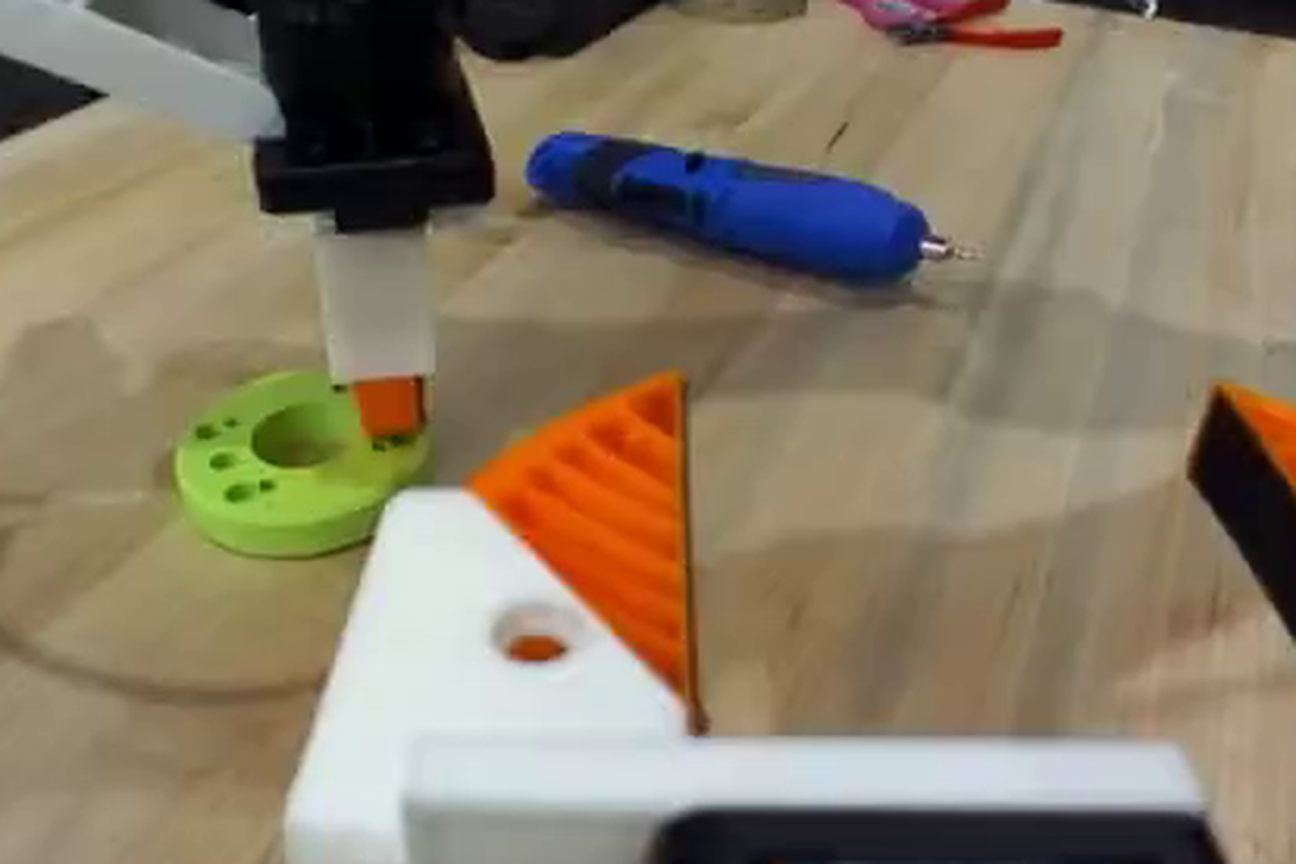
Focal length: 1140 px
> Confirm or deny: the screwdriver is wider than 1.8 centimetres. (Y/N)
Y
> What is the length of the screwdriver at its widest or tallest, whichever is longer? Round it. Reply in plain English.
Somewhere around 23 centimetres.
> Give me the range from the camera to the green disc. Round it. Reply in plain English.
39 centimetres, roughly.
